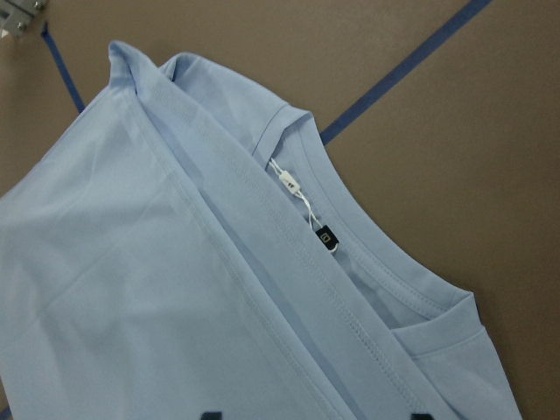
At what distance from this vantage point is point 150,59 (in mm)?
381

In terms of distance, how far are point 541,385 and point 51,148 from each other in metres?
0.457

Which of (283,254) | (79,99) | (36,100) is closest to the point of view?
(283,254)

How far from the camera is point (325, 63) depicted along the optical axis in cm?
29.7

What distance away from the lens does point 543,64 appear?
0.768ft

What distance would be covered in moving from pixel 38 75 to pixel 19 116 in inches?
2.04

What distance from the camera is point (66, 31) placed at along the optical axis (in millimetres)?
449

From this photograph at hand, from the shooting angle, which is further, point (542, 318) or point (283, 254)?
point (283, 254)

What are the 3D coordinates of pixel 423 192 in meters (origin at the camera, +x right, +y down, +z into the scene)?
(0.088, -0.010, 0.251)

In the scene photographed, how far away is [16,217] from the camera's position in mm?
427

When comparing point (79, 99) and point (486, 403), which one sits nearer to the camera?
point (486, 403)

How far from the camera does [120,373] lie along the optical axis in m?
0.330

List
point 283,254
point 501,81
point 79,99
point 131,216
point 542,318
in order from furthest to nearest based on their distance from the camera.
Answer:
point 79,99, point 131,216, point 283,254, point 501,81, point 542,318

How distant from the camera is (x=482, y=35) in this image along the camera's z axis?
9.93 inches

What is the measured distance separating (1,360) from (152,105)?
0.966 ft

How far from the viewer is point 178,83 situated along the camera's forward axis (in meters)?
0.357

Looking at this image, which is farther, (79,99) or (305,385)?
(79,99)

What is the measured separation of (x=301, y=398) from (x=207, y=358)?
77 millimetres

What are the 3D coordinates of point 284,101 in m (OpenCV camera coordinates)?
(0.003, -0.080, 0.304)

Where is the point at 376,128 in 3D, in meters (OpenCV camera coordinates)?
(0.064, -0.054, 0.271)

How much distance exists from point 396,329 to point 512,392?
0.216 feet

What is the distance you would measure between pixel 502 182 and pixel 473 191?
1.6 cm

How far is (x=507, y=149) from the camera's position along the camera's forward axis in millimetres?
235
